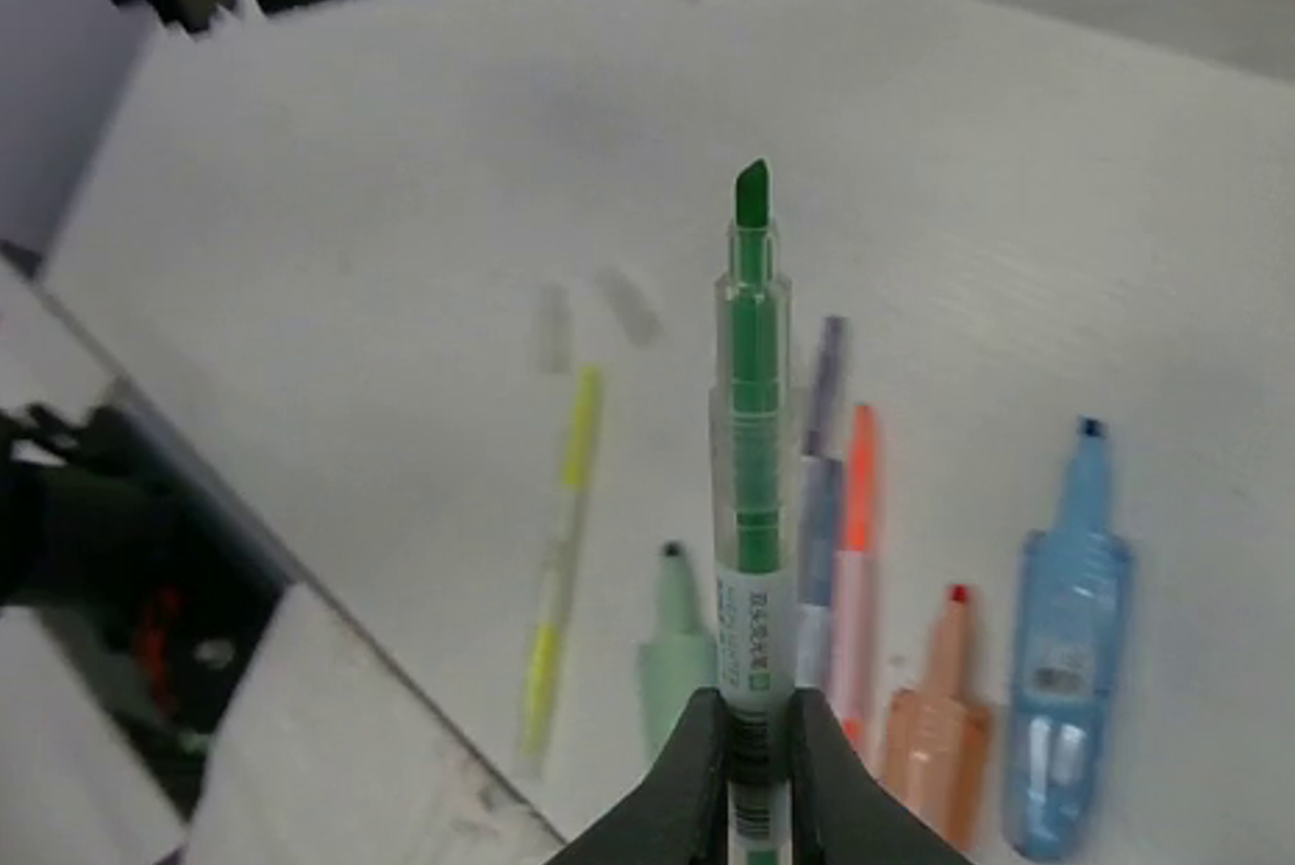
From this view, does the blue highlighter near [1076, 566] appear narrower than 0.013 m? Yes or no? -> No.
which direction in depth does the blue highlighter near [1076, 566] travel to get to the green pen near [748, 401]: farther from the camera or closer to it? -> Closer.
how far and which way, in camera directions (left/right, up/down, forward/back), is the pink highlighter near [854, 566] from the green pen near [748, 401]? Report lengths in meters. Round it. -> 0.03 m right, then 0.02 m down, then 0.20 m forward.
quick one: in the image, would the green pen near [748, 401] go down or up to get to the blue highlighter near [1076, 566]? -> Down.
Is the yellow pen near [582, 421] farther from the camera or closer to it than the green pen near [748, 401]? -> Farther.
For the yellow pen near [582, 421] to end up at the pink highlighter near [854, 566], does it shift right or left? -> Right.
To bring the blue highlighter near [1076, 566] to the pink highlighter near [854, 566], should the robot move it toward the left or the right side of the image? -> Left.
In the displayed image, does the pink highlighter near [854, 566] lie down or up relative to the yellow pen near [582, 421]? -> Down.
